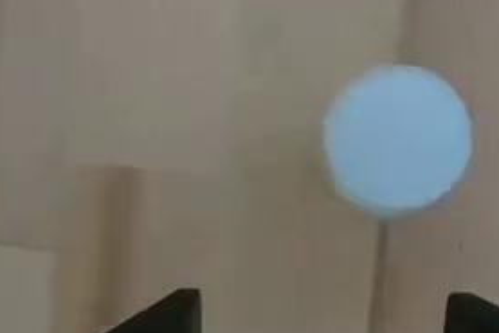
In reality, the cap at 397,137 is 2.7 cm wide.
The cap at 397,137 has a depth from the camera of 10.9 cm.
